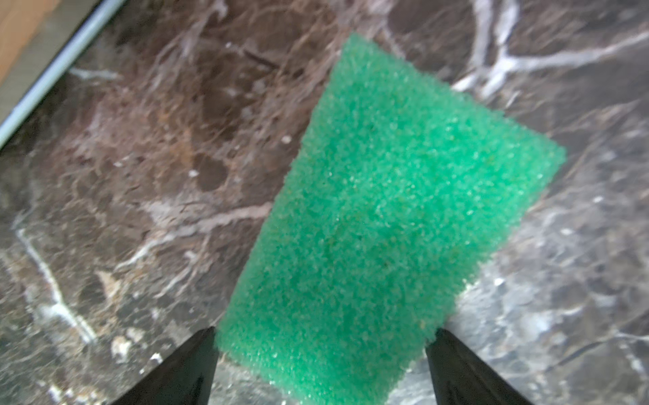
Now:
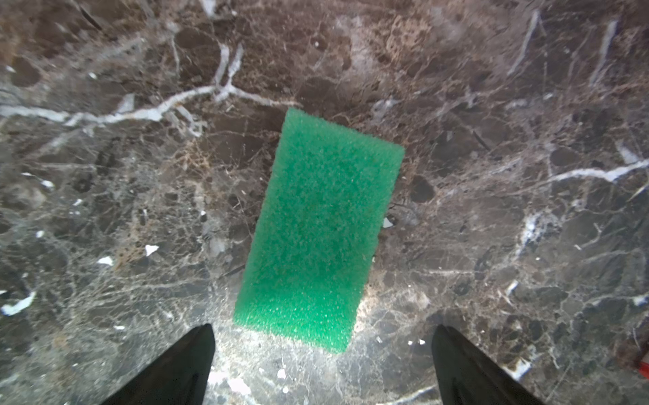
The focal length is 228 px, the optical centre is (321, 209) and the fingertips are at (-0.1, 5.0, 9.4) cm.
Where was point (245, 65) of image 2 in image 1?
[527, 9]
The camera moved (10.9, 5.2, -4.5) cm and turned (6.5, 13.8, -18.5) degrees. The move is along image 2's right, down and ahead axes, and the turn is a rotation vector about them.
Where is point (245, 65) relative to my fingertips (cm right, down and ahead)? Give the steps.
Same point in image 1: (527, 9)
Lens distortion: small
Without the rotation = (527, 9) rotated by (-6.5, -13.8, 18.5) degrees = (470, 128)
Disparity in x = 470 - 245 = 225 px
Pixels from centre = 470 - 321 = 149 px
Depth = (focal length * move right - pixels from centre * move ahead) / disparity = (228 * 10.9 - 149 * (-4.5)) / 225 = (2485.2 - (-670.5)) / 225 = 3155.7 / 225 = 14.0 cm
Right of the camera ≈ -4.7 cm
Down from the camera ≈ -8.3 cm
From the fingertips = (right, down, depth) - fingertips = (-4.7, -8.3, 14.0) - (-0.1, 5.0, 9.4) = (-4.6, -13.3, 4.6) cm
Is that point where the fingertips would close? no
